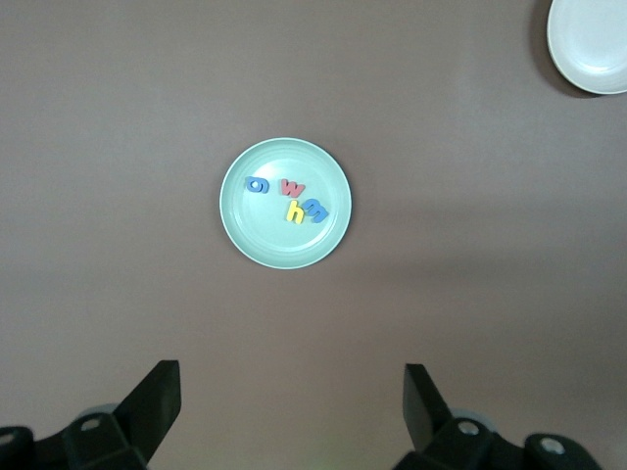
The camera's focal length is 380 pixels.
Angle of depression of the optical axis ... 81 deg
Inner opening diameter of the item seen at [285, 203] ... 18.8 centimeters
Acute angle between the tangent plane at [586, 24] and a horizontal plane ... 1 deg
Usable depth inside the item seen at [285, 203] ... 2.1 centimeters
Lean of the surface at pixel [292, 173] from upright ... 90 deg
